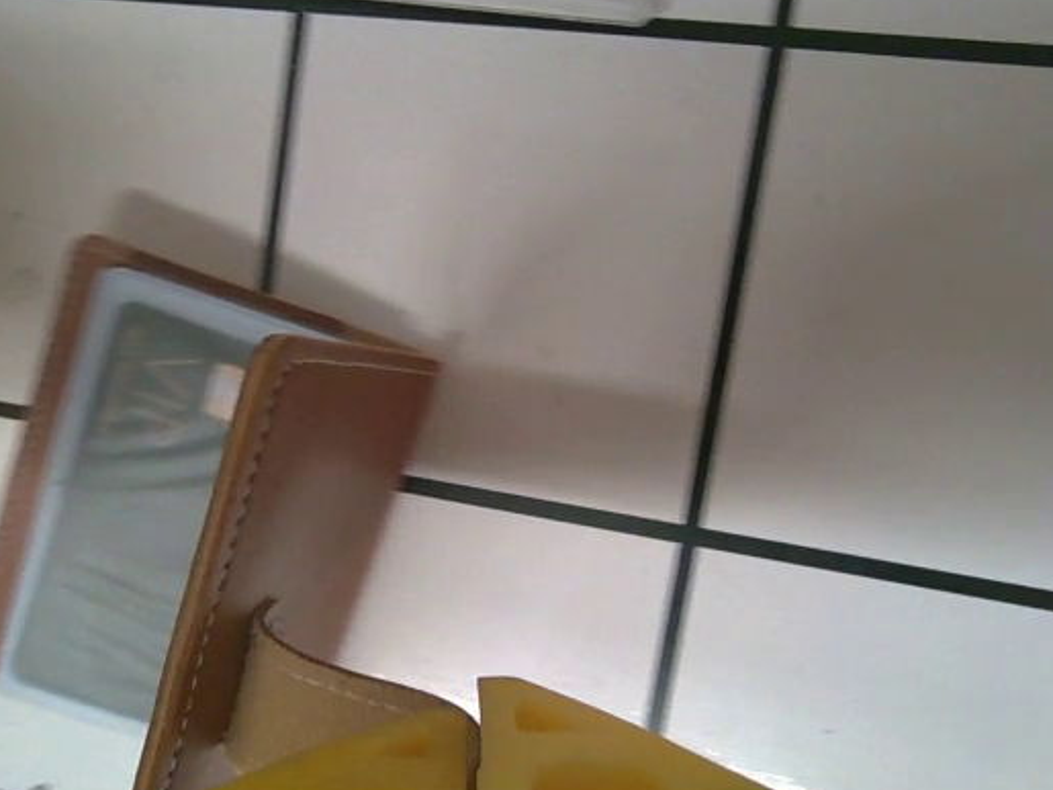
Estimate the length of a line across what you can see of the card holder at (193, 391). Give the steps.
True span ~ 9.6 cm
Edges: (119, 721), (260, 296)
Apparent span = sqrt((260 - 119)**2 + (721 - 296)**2) = 448 px
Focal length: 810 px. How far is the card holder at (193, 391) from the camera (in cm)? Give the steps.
Distance = focal length * true span / apparent span = 810 * 9.6 / 448 = 17.4 cm
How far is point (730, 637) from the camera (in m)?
0.17
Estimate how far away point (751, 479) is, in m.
0.16
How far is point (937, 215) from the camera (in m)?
0.15
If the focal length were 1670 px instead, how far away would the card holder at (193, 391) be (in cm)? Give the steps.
Distance = focal length * true span / apparent span = 1670 * 9.6 / 448 = 35.8 cm
